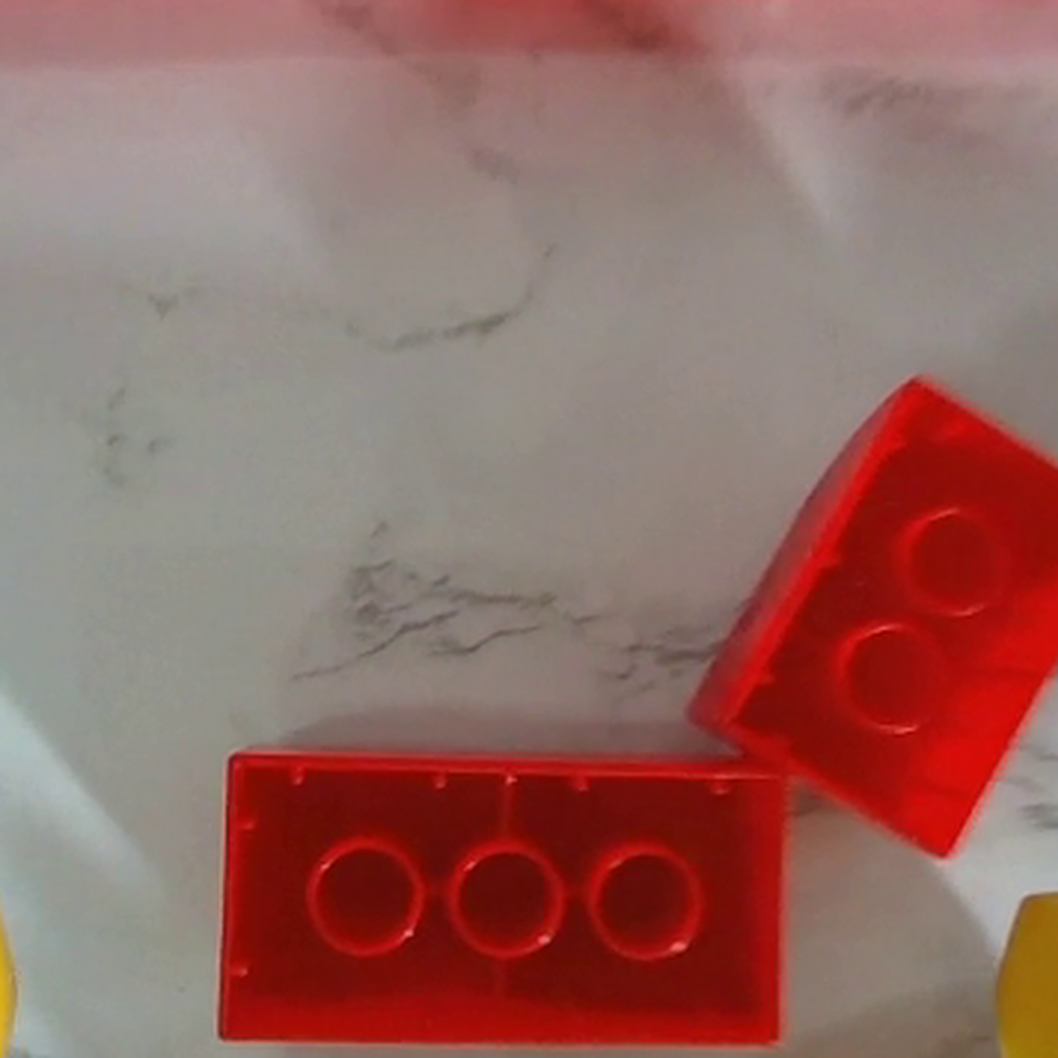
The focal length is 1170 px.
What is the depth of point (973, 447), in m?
0.138
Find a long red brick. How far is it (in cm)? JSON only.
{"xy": [506, 893], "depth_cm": 13.5}
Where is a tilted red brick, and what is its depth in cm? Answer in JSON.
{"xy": [910, 613], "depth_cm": 13.8}
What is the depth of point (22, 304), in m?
0.154
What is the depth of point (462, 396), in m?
0.157
